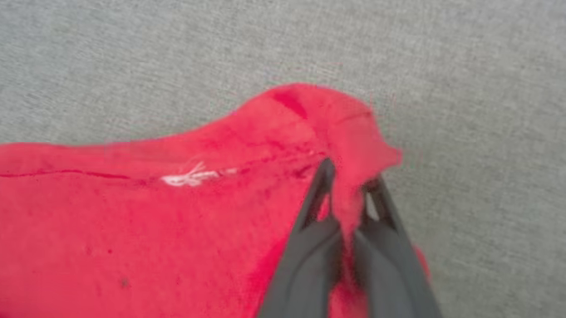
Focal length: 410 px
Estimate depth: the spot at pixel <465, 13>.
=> 17.8 centimetres
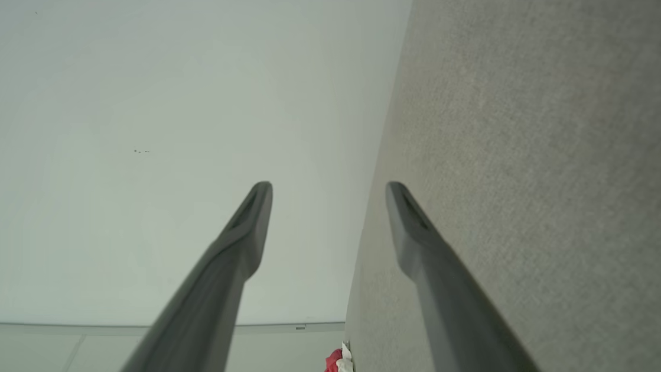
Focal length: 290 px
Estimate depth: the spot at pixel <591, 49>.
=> 12.0 centimetres
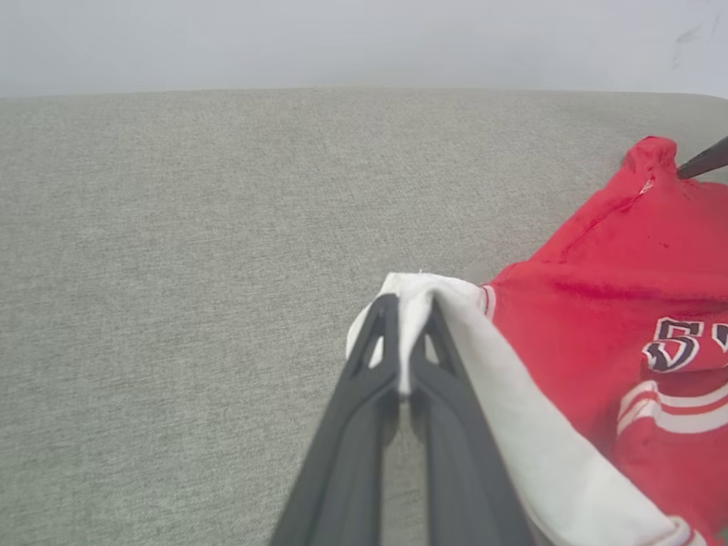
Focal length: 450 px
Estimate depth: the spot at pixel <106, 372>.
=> 20.5 centimetres
